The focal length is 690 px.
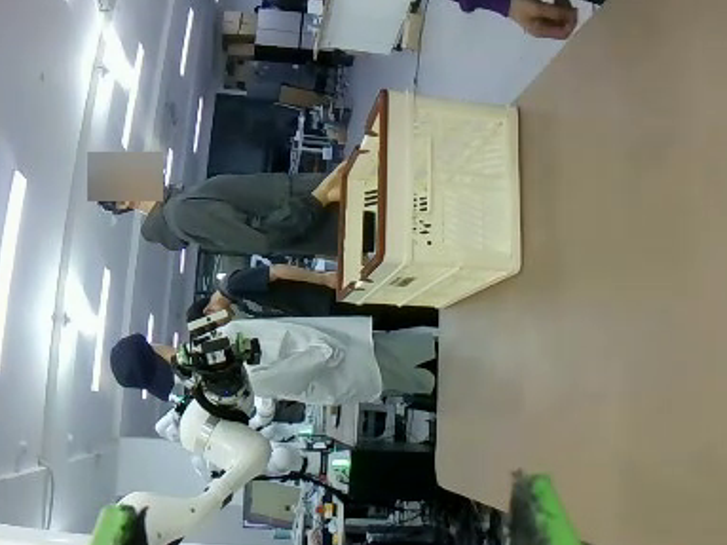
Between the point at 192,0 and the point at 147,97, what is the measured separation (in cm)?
112.8

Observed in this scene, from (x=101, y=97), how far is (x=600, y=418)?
13.124 ft

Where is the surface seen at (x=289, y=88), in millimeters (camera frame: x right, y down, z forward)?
(-655, -1660, 5967)

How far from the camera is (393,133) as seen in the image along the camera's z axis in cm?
91.8

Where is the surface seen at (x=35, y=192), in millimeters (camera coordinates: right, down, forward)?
(-1657, -422, 3172)

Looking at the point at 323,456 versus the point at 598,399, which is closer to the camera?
the point at 598,399

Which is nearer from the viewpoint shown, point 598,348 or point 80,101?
point 598,348

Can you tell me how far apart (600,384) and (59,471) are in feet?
12.231

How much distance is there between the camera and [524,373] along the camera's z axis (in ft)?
2.948

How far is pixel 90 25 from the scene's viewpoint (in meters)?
3.715

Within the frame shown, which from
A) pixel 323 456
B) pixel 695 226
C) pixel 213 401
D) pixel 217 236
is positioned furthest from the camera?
pixel 323 456

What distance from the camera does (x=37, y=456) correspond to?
3.287 metres

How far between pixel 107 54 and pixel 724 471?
4.250 meters

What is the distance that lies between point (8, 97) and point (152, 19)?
7.357 feet

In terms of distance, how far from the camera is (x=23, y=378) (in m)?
3.127

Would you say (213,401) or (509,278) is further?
(213,401)

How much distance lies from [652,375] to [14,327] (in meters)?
3.090

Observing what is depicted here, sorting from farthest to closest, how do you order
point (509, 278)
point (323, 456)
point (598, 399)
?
point (323, 456), point (509, 278), point (598, 399)

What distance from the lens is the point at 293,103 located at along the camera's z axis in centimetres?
598.7

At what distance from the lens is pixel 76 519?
12.712 ft

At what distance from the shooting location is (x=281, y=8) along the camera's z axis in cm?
561.4

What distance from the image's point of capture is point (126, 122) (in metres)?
4.488

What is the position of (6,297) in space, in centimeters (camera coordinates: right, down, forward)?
(-166.3, 9.9, 288.7)
